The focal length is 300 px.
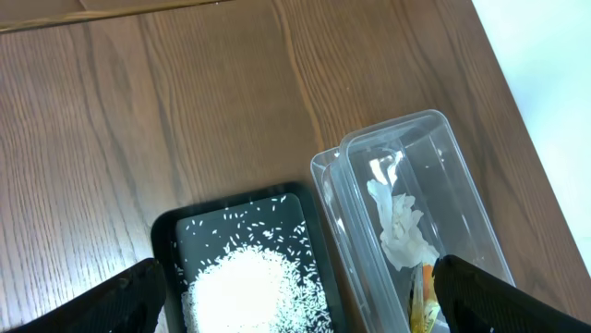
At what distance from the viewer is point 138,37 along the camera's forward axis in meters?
0.41

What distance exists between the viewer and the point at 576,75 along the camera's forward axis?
0.42 metres

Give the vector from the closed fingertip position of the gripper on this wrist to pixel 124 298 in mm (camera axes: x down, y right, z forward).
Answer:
(-2, -41, -23)

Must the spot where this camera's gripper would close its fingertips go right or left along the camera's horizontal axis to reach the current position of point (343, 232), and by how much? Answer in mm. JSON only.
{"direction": "right", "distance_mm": 61}

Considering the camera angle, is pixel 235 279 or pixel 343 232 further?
pixel 343 232

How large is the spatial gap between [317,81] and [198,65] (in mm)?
171

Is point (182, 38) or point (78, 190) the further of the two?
point (182, 38)

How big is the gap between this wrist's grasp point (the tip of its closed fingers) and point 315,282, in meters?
0.31

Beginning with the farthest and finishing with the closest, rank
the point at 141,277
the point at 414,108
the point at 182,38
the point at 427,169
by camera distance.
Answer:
the point at 414,108, the point at 182,38, the point at 427,169, the point at 141,277

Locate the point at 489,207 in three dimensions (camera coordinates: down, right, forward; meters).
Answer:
(0.062, 0.294, 0.455)

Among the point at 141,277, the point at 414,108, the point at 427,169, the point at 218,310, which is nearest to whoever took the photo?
the point at 141,277

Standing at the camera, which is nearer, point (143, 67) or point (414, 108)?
point (143, 67)

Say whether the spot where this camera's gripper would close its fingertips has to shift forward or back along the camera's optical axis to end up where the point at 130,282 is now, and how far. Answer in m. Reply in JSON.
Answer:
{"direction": "back", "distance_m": 0.020}

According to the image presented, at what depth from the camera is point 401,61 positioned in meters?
0.48

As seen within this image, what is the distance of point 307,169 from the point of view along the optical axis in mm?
413

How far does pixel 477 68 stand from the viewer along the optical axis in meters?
0.50

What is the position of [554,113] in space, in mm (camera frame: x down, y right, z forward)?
(-82, 393, 454)

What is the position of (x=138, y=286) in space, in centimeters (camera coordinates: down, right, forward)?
(3.1, -4.2, 7.8)

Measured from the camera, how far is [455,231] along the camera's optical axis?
0.38 m

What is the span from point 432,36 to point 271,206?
39.1 centimetres

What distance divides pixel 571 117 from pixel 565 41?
0.11 meters

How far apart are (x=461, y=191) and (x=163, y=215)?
0.36m

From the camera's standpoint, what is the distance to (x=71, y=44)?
39.2cm

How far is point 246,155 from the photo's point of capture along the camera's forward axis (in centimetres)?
40.3

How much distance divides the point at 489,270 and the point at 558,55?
0.33 meters

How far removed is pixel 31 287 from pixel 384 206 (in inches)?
16.60

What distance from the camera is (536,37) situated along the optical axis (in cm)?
45.2
